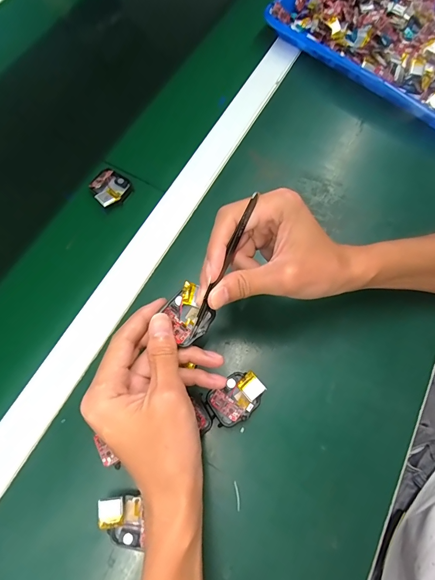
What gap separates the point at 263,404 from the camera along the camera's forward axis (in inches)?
12.58

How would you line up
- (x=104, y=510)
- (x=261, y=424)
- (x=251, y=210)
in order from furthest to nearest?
1. (x=261, y=424)
2. (x=104, y=510)
3. (x=251, y=210)

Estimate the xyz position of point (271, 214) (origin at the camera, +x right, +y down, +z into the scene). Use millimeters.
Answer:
(39, -55, 247)

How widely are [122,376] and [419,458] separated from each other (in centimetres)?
44.6

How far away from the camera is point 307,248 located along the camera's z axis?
0.252 metres

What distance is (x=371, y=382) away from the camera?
0.331 meters

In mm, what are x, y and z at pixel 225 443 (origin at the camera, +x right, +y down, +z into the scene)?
(7, 140, 309)

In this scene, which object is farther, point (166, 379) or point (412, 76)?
point (412, 76)

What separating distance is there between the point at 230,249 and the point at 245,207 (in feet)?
0.104

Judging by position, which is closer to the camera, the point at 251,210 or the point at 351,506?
the point at 251,210

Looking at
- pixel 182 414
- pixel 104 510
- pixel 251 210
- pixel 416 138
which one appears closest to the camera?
pixel 182 414

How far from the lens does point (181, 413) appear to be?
221mm

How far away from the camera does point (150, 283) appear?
14.20 inches

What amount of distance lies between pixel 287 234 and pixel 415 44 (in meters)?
0.415

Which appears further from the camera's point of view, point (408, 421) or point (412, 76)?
point (412, 76)

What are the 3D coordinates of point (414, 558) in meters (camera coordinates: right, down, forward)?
(0.185, 0.253, 0.320)

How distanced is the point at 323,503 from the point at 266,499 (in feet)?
0.163

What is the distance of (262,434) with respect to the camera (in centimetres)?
31.3

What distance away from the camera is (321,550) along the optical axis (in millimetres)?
283

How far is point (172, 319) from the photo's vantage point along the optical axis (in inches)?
10.50

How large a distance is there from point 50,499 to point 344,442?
26.2 centimetres

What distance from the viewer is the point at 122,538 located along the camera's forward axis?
0.274 meters

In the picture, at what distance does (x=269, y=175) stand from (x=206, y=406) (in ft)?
0.899
